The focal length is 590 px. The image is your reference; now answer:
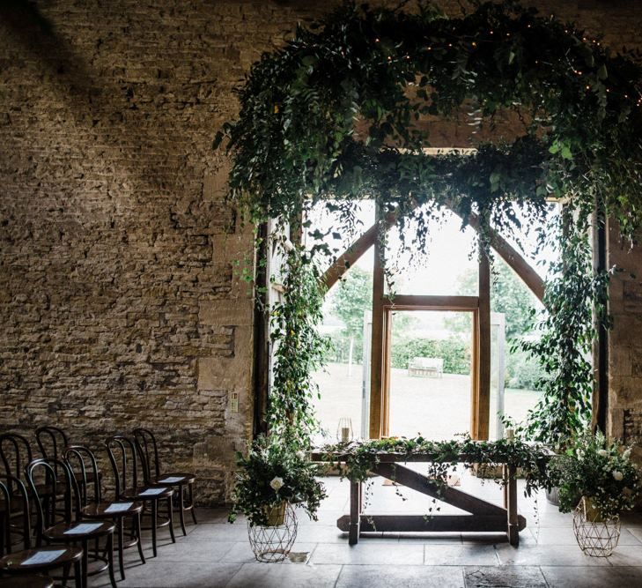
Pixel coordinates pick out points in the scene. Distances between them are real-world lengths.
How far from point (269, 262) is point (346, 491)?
2550 mm

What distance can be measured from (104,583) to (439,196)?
11.2 feet

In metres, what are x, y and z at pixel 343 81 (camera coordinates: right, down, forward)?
(0.12, -1.12, 3.12)

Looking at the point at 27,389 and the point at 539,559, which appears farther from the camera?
the point at 27,389

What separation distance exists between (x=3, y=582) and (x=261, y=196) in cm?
251

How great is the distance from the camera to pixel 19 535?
489cm

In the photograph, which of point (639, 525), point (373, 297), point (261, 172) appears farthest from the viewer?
point (373, 297)

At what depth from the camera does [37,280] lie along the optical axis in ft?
19.2

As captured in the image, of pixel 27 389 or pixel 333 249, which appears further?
pixel 27 389

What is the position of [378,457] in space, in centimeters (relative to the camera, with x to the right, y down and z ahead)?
(45, 127, 461)

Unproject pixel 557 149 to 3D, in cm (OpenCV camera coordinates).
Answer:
(131, -80, 329)

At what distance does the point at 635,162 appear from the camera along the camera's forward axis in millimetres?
3418

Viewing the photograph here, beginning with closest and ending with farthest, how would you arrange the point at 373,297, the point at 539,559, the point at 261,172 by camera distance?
the point at 261,172
the point at 539,559
the point at 373,297

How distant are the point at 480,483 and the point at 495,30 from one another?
16.2 feet

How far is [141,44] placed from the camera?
19.6 feet

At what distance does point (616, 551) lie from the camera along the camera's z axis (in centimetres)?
449

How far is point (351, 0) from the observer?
11.1 feet

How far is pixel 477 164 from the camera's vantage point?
400 cm

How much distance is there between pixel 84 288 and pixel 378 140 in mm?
3663

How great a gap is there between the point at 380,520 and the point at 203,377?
2.15 metres

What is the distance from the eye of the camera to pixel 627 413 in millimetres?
5691

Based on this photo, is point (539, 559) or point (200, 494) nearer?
point (539, 559)

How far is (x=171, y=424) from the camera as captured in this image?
226 inches
